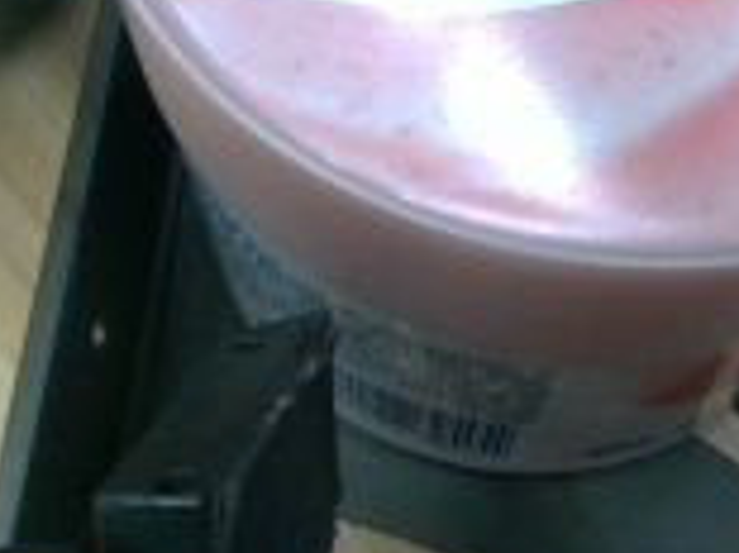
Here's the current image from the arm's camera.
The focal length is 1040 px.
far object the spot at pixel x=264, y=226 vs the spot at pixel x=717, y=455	spot at pixel x=717, y=455
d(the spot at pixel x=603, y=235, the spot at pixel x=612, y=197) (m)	0.003
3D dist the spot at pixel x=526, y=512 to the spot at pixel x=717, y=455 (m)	0.029
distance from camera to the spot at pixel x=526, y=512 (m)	0.139
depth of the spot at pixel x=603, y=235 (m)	0.079
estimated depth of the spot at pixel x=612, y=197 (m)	0.080
